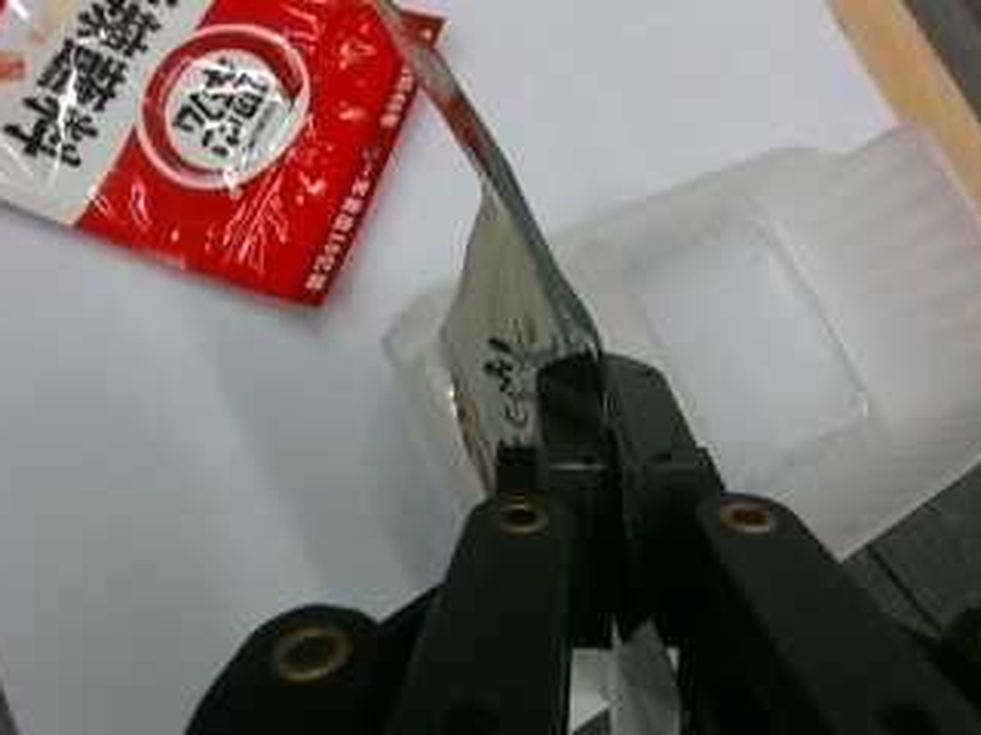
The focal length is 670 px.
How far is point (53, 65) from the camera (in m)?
0.268
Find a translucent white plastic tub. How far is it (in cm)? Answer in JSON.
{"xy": [804, 283], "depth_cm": 34.3}
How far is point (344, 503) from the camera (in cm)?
26.0
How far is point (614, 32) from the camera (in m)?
0.354
